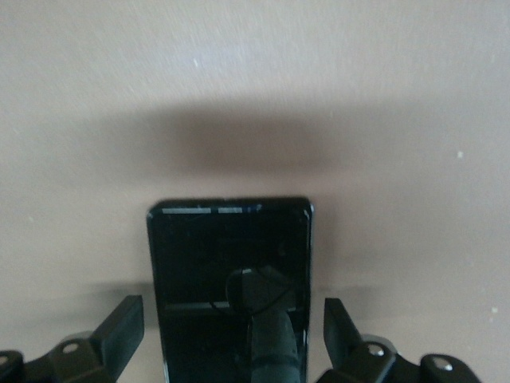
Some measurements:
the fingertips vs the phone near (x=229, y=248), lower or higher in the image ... lower
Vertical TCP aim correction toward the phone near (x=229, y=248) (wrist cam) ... up
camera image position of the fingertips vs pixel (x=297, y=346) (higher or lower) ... higher
